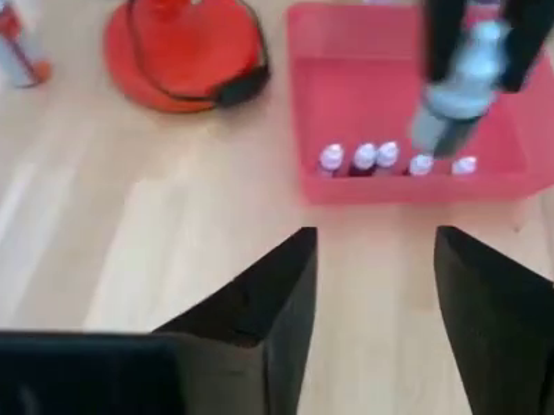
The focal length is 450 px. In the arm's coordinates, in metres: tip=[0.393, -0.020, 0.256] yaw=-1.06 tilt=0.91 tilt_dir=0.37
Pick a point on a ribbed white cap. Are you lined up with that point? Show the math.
Ribbed white cap: pixel (333, 152)
Spot straight below the gripper: (279, 376)
Offset right in the picture ~ 0.031 m
Offset up in the picture ~ 0.168 m
Picture right, in the arm's axes = (cos(yaw), sin(yaw)) = (cos(-1.06), sin(-1.06)) = (0.489, -0.872)
Picture up, in the arm's axes = (-sin(yaw), cos(yaw)) = (0.872, 0.489)
Move = offset right * picture right + offset up * picture up = 0.031 * (0.489, -0.872) + 0.168 * (0.872, 0.489) = (0.162, 0.055) m
New position = tip + move = (0.393, -0.020) + (0.162, 0.055) = (0.555, 0.035) m
Distance to move = sqrt(0.162**2 + 0.055**2) = 0.171 m
Lined up (within 0.02 m)? 0.171 >= 0.02, so no
